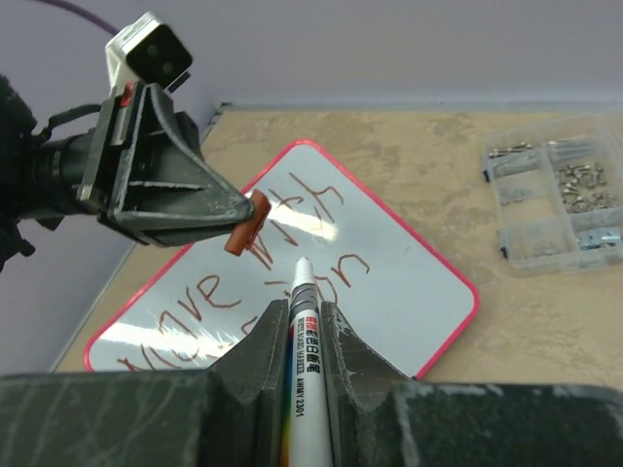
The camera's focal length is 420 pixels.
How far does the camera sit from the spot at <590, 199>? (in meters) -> Depth: 0.491 m.
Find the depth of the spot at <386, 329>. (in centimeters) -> That's 44.7 cm.
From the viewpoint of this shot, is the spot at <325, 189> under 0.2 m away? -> Nope.
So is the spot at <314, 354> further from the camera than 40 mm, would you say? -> Yep.
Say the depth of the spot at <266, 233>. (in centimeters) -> About 46.6 cm from the camera.
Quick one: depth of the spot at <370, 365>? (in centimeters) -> Depth: 8.7 cm.
